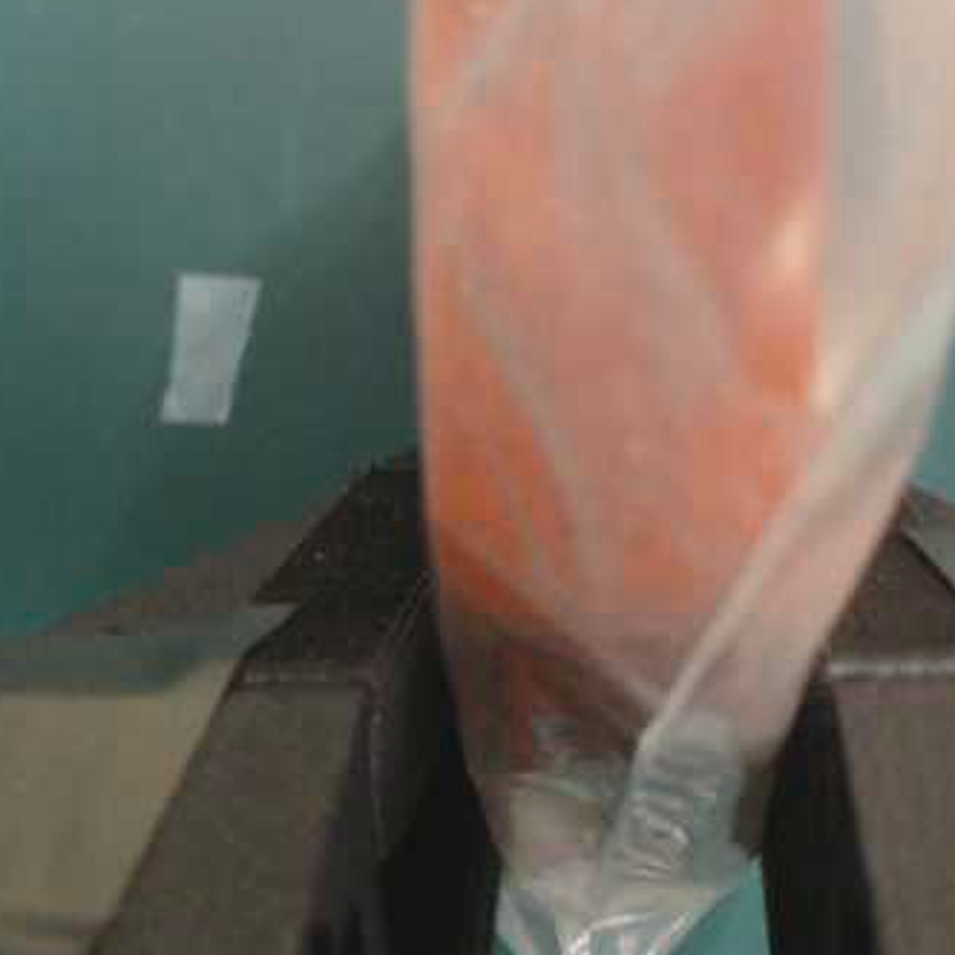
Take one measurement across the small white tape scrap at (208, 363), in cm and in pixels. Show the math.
Real span ~ 1.3 cm
Edge pixels: (201, 425), (220, 277)
Span in the image = sqrt((220 - 201)**2 + (425 - 277)**2) = 149 px
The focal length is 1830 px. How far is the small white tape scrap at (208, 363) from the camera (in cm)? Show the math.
Depth = focal length * real span / span in the image = 1830 * 1.3 / 149 = 16.0 cm
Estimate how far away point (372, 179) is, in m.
0.160
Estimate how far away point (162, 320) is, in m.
0.159
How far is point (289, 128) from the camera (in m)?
0.163
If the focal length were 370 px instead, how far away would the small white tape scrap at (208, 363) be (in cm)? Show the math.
Depth = focal length * real span / span in the image = 370 * 1.3 / 149 = 3.2 cm
